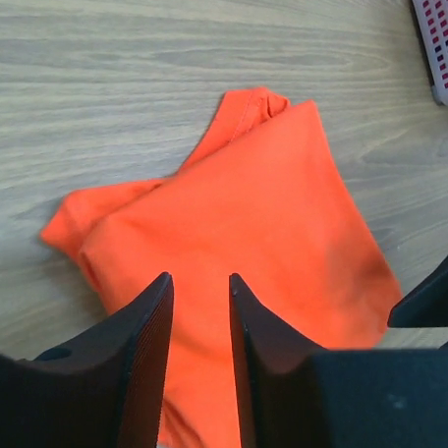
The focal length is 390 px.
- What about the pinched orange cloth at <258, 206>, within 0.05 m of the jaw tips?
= no
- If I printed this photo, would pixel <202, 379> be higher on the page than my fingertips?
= no
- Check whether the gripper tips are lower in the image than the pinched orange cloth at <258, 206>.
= yes
